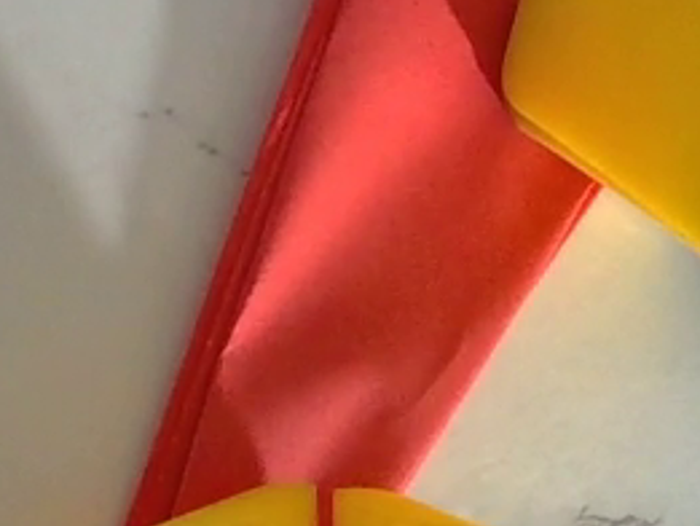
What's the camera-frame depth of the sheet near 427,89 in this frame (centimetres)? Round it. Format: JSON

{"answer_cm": 10}

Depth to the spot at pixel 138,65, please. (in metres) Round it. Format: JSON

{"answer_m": 0.08}

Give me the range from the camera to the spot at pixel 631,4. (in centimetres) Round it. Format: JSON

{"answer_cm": 9}

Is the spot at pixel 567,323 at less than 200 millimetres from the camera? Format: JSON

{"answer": true}

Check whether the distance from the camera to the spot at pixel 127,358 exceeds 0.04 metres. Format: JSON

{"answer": true}

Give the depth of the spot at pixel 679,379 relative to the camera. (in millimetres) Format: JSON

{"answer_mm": 130}

